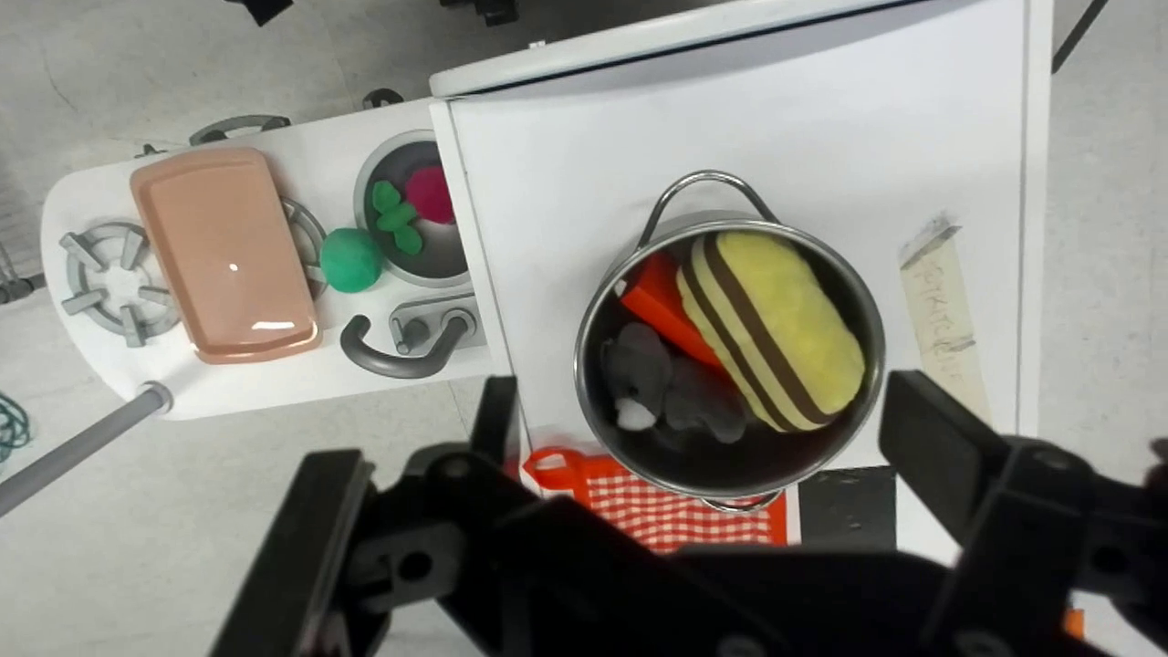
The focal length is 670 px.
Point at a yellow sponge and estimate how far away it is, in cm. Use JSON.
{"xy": [760, 308], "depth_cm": 25.4}
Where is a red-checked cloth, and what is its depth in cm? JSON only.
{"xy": [667, 518], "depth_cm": 34.8}
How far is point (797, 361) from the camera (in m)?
0.251
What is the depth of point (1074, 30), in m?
0.967
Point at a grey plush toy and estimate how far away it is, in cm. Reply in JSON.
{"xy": [662, 384], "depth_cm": 29.4}
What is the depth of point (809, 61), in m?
0.280
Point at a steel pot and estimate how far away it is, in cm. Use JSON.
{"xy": [712, 471], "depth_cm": 29.2}
